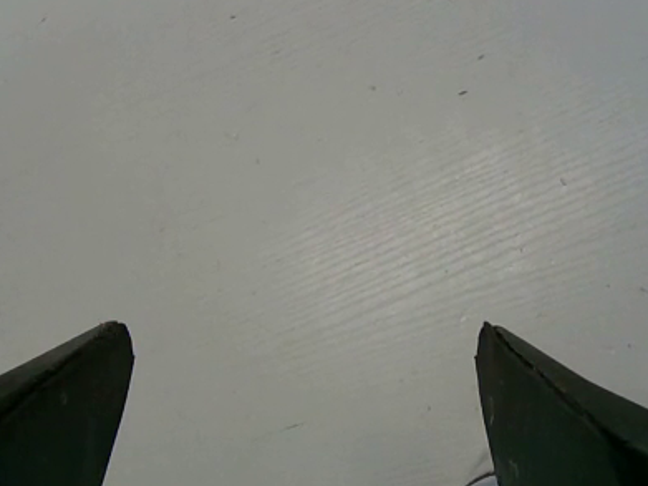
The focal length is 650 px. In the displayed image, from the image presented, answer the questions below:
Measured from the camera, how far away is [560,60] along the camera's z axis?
13.52 inches

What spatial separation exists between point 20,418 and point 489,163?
11.66 inches

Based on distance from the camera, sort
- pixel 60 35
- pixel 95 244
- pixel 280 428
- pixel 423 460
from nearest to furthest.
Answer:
pixel 423 460, pixel 280 428, pixel 95 244, pixel 60 35

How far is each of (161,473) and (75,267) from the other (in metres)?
0.148

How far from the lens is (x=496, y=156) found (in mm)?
348

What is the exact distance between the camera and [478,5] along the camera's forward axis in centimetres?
36.3

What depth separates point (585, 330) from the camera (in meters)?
0.320

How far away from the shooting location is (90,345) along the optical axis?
0.401 feet

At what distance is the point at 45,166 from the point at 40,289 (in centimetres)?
8.6

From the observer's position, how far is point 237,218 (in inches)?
15.67

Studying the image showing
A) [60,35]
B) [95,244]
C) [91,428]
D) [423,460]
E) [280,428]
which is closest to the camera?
[91,428]

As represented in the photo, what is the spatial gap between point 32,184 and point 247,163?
169 millimetres

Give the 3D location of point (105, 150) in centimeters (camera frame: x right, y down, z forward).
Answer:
(-14.7, -6.2, 44.0)

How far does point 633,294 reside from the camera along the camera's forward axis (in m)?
0.315

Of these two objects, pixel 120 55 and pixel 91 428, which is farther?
pixel 120 55

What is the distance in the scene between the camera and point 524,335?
13.00 inches

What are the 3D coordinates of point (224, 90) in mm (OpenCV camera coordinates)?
(-63, -96, 414)

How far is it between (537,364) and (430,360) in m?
0.234

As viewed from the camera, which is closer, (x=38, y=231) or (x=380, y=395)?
(x=380, y=395)

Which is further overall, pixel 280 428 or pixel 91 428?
pixel 280 428

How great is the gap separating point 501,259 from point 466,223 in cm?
2.7

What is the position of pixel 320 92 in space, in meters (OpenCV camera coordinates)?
(-0.002, -0.090, 0.390)

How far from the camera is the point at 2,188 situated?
46.9 centimetres
